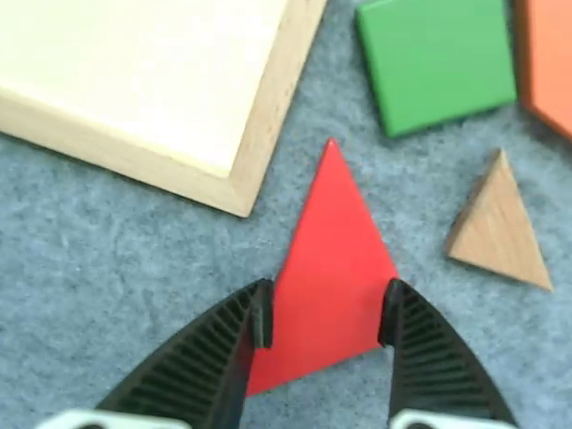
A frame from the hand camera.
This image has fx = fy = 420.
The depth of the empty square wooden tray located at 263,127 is 12.1 cm.
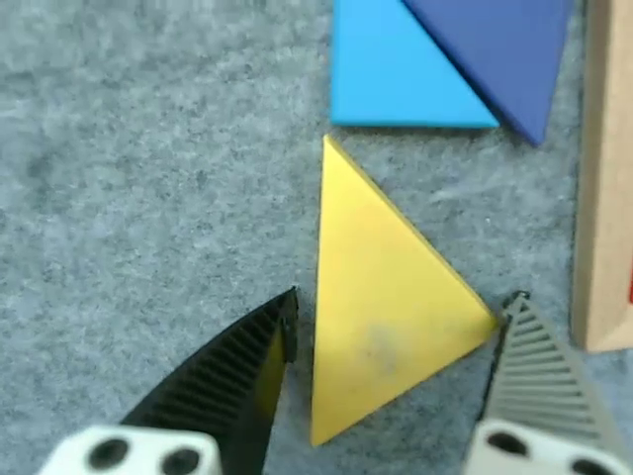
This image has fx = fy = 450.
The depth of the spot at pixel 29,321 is 13.5 cm.
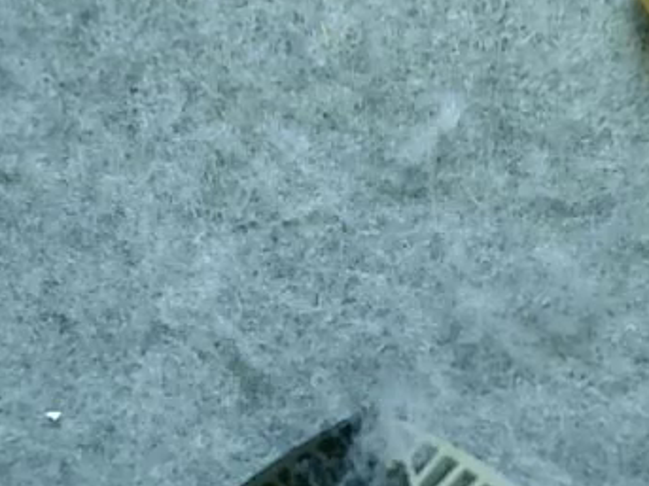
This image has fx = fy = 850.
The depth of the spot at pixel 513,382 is 13.1 cm.
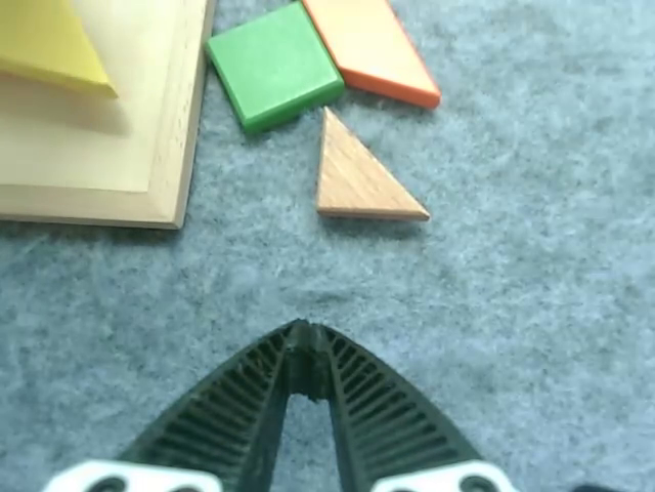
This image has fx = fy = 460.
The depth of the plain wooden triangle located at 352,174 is 14.4 cm.
